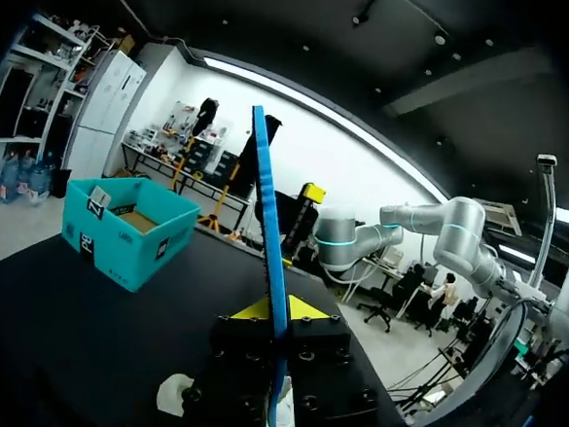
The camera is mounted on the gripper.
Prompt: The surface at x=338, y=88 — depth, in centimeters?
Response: roughly 272.3cm

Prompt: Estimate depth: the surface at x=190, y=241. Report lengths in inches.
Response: roughly 29.9in

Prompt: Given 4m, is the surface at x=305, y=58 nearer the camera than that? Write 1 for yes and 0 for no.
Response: 1

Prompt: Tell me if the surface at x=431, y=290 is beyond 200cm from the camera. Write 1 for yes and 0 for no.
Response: 1

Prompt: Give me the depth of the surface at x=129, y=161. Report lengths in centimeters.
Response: roughly 272.3cm

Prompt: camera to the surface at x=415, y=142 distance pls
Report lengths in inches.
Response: roughly 116.3in

